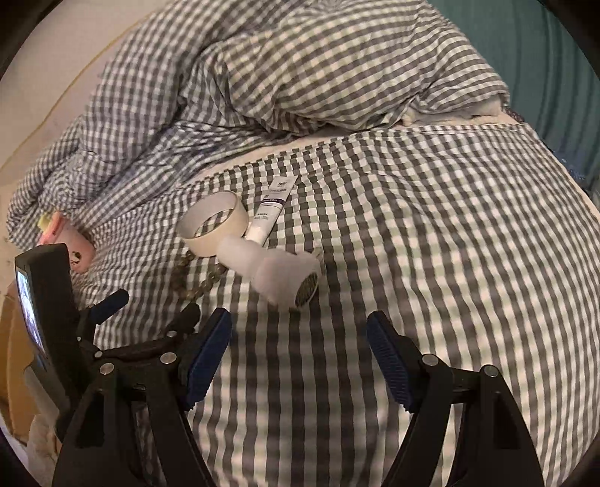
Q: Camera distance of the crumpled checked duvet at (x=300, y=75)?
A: 217 mm
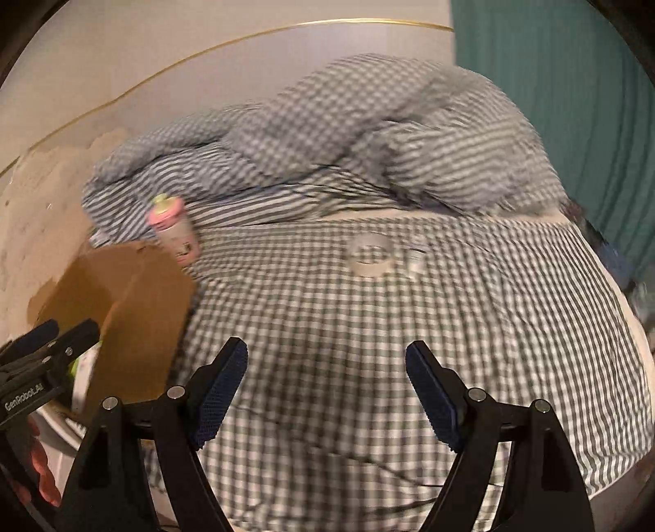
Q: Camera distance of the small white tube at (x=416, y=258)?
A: 406 mm
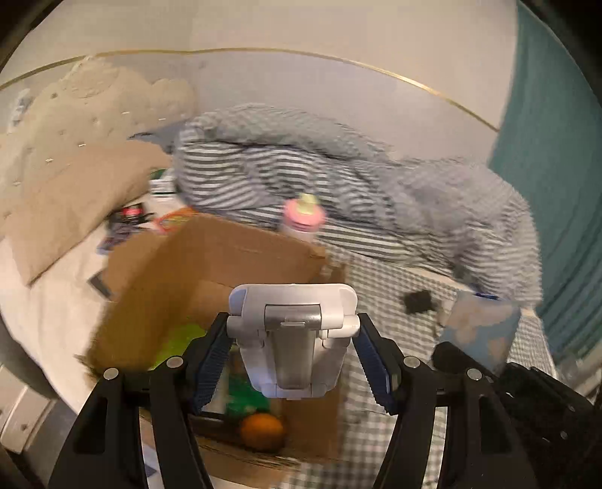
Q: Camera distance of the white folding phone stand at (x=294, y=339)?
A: 99 mm
